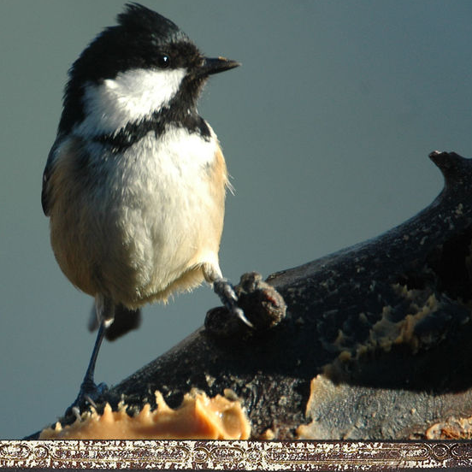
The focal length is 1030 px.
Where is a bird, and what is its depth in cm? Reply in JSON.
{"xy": [135, 178], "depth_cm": 20.2}
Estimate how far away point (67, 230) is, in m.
0.211
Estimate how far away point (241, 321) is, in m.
0.196
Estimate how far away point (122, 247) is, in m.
0.207
